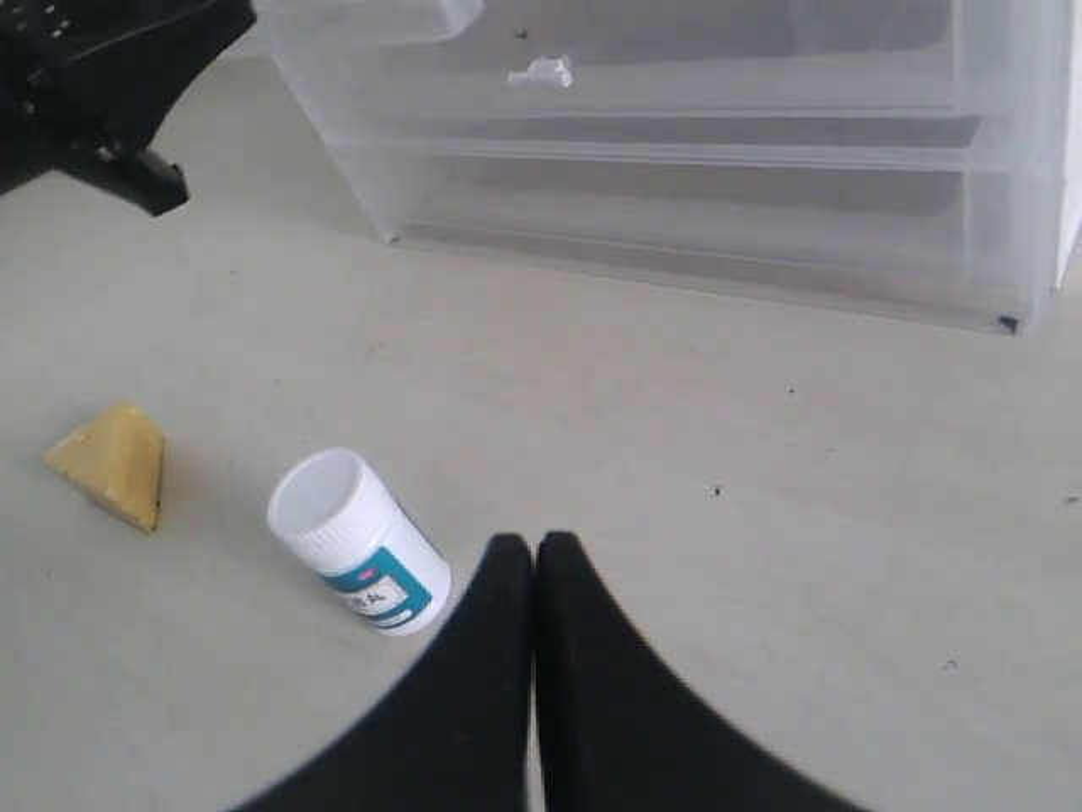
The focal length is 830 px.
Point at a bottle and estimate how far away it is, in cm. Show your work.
Location: (359, 542)
Opposite edges: (324, 583), (401, 506)
Span in pixels = sqrt((401 - 324)^2 + (583 - 506)^2) = 109 px
True span: about 3.4 cm
Distance from the camera = focal length * true span / span in pixels = 830 * 3.4 / 109 = 25.9 cm
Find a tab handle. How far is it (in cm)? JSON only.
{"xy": [541, 73], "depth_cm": 34.5}
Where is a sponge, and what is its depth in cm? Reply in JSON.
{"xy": [112, 460], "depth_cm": 40.7}
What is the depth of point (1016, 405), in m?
0.285
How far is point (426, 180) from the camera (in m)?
0.488
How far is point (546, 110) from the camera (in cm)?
36.2
